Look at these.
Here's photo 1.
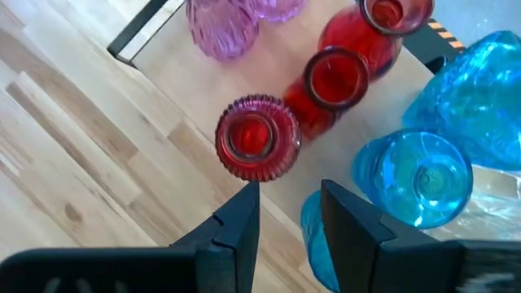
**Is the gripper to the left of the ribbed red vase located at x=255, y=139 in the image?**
No

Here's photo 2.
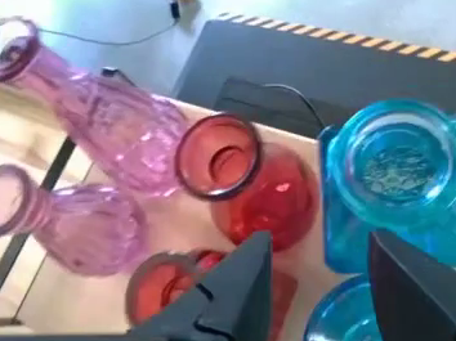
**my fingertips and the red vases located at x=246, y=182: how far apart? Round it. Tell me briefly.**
It measures 8 cm.

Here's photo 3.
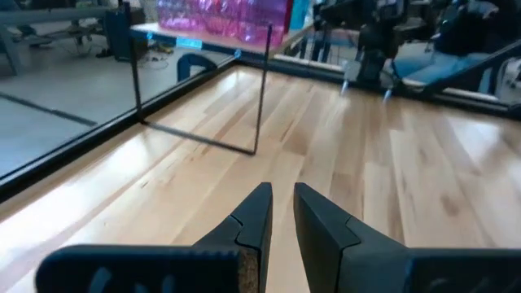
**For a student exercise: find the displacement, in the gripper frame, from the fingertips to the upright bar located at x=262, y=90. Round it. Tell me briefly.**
Move 1 cm left, 1 cm up and 25 cm forward.

